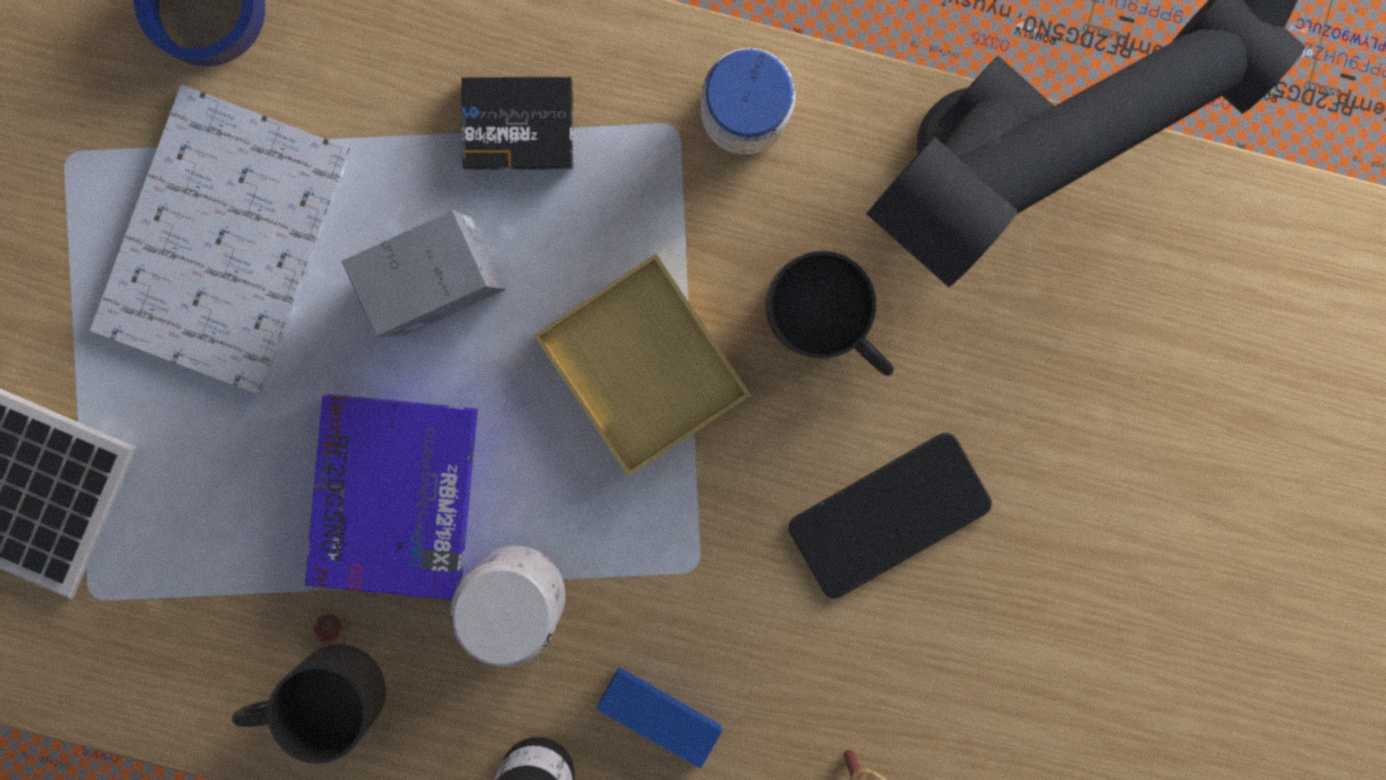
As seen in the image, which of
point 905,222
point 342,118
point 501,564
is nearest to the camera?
point 905,222

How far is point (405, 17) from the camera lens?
178.2cm

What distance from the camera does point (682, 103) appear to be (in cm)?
178.4

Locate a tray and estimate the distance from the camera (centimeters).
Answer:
(642, 364), 178.8 centimeters

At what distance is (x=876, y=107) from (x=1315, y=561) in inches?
19.81

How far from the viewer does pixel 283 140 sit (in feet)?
5.821

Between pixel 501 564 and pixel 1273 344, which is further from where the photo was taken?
pixel 1273 344

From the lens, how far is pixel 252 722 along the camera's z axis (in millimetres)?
1706

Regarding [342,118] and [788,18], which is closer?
[342,118]

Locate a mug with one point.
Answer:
[824, 308]

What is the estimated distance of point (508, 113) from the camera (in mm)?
1756

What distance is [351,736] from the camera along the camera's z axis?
69.58 inches

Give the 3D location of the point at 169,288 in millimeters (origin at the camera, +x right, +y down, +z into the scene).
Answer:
(-413, -80, 1778)

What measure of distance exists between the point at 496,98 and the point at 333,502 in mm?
340

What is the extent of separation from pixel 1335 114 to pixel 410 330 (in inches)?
45.70

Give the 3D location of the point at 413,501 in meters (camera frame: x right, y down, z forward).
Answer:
(-0.218, 0.087, 1.758)

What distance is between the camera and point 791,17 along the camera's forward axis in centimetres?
241.7

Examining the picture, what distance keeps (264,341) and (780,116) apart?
0.456 meters

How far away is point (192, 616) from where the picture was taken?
179.7 centimetres
